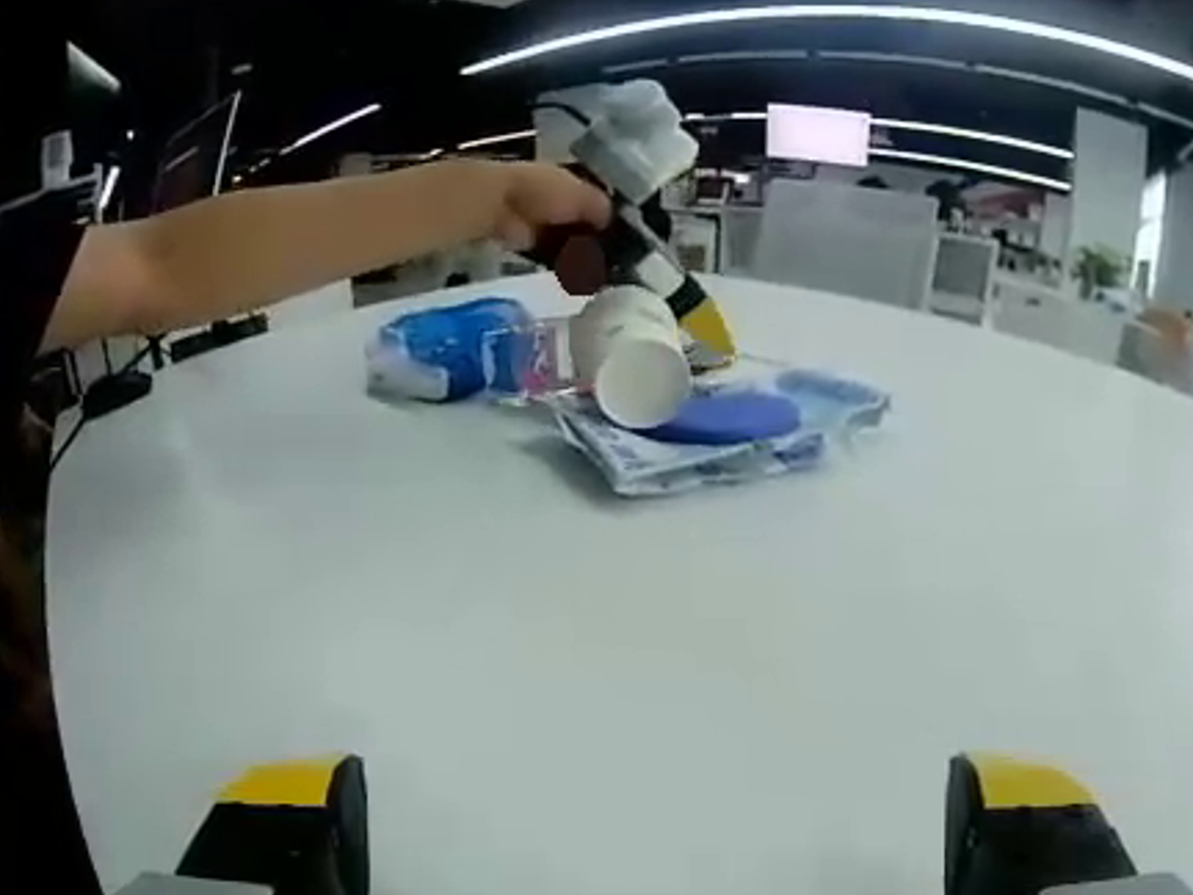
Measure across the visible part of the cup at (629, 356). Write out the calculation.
Physical span ≈ 6.0 cm
Opposite edges: (574, 374), (677, 342)
Span in pixels = √((677 - 574)² + (374 - 342)²) = 108 px
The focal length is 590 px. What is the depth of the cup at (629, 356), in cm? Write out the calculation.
Distance from the camera = focal length × physical span / span in pixels = 590 × 6.0 / 108 = 32.8 cm
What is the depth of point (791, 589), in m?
0.229
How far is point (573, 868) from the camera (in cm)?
12.6
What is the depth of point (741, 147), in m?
3.171
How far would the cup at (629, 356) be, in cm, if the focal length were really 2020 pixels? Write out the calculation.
Distance from the camera = focal length × physical span / span in pixels = 2020 × 6.0 / 108 = 112.2 cm
